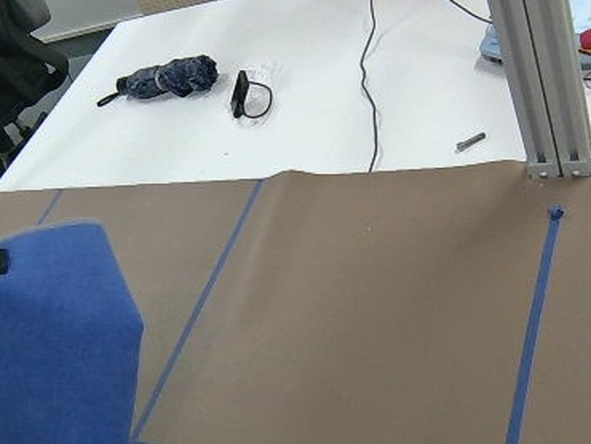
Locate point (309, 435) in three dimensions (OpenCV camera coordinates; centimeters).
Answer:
(1.3, 20.7, 70.8)

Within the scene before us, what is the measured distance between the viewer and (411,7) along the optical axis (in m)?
1.363

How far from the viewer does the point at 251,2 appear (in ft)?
5.390

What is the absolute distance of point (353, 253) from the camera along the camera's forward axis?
851 mm

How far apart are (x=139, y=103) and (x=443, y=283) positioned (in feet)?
3.154

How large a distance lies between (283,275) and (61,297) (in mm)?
407

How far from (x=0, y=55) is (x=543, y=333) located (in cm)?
249.1

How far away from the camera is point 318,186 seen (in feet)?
3.136

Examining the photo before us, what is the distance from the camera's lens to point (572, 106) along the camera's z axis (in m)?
0.719

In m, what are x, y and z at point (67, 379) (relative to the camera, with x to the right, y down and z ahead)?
(-0.156, 0.108, 0.500)

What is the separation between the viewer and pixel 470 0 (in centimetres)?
129.4

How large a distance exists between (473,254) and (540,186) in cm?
10.8

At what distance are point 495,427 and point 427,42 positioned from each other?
2.605ft

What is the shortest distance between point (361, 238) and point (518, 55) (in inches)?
10.73

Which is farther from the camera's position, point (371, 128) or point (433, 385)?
point (371, 128)

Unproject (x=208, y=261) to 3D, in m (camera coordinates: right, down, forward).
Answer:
(-0.112, 0.051, 0.947)

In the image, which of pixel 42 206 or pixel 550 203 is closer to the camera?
pixel 550 203

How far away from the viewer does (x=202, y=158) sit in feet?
4.301

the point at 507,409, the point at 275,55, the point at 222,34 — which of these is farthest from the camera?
the point at 222,34

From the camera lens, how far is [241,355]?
2.674ft

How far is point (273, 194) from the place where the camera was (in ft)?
3.224

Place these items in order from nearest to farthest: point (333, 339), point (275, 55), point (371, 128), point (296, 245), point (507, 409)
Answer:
point (507, 409), point (333, 339), point (296, 245), point (371, 128), point (275, 55)

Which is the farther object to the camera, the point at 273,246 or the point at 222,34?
the point at 222,34
